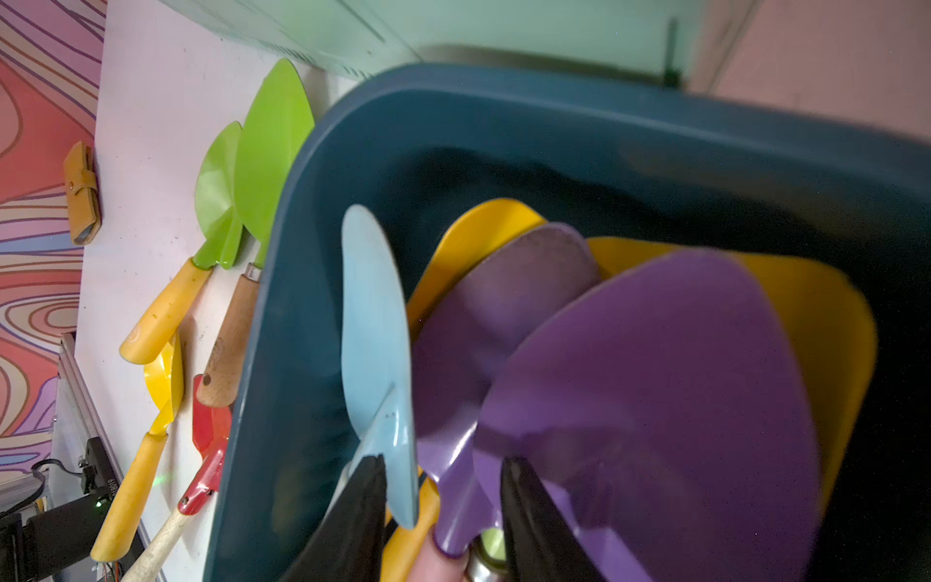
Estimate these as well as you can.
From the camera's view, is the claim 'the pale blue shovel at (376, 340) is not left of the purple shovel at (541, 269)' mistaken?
yes
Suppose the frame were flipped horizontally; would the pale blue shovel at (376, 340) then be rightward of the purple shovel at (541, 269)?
yes
